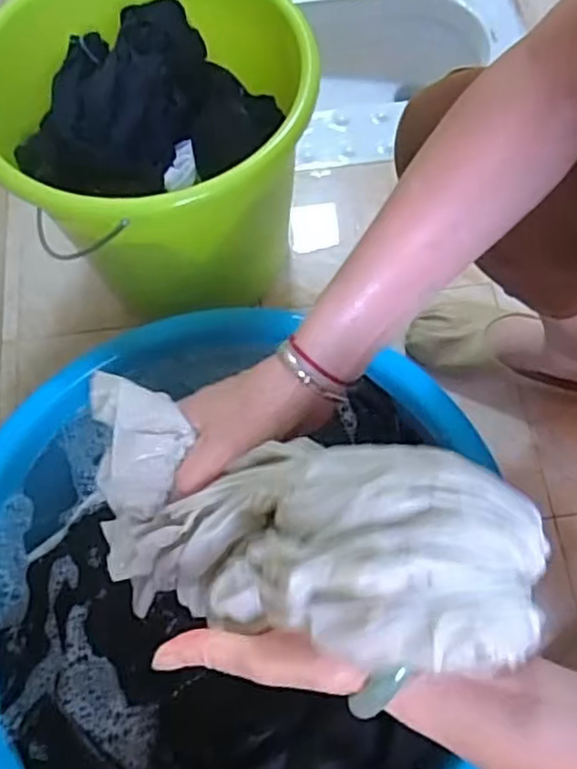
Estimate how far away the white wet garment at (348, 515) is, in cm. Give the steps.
Edges: (98, 481), (544, 578)
Physical size ≈ 23.0 cm
Size in the image = √((544 − 98)² + (578 − 481)²) = 456 px
Focal length ≈ 690 px
Distance from the camera = focal length × physical size / size in the image = 690 × 23.0 / 456 = 34.8 cm
